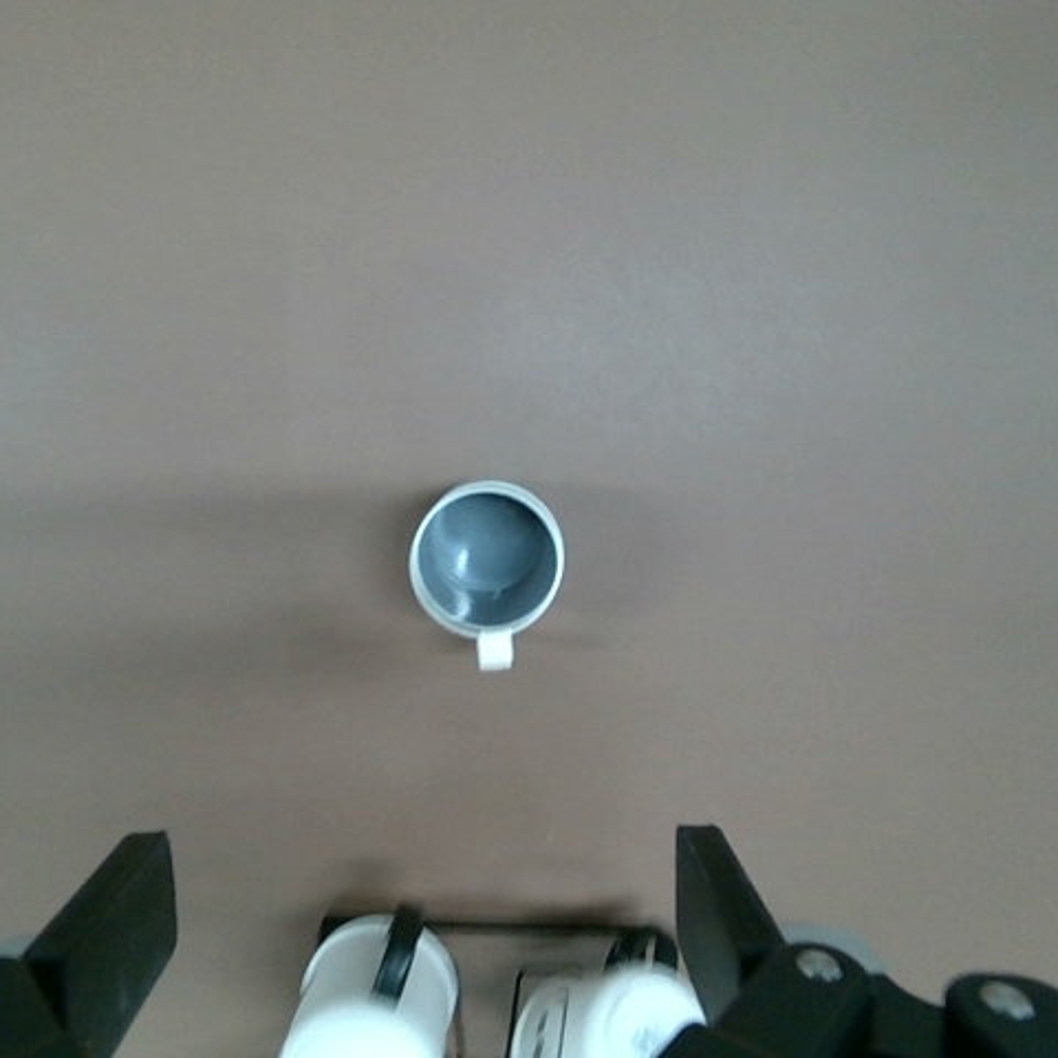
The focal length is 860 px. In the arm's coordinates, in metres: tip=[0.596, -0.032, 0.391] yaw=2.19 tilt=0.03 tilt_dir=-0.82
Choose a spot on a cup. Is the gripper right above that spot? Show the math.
Cup: at (488, 549)
Where the gripper would land: (477, 554)
Error right in the image ≈ 0.007 m
Error up in the image ≈ 0.003 m
Image right, in the arm's axes = (cos(yaw), sin(yaw)) = (cos(2.19), sin(2.19)) = (-0.580, 0.814)
Image up, in the arm's axes = (-sin(yaw), cos(yaw)) = (-0.814, -0.580)
Move = error right × image right + error up × image up = 0.007 × (-0.580, 0.814) + 0.003 × (-0.814, -0.580) = (-0.007, 0.004) m
New position = tip + move = (0.596, -0.032) + (-0.007, 0.004) = (0.589, -0.028) m
Distance to move = √((-0.007)² + 0.004²) = 0.008 m
Lined up (within 0.02 m)? 0.008 < 0.02, so yes
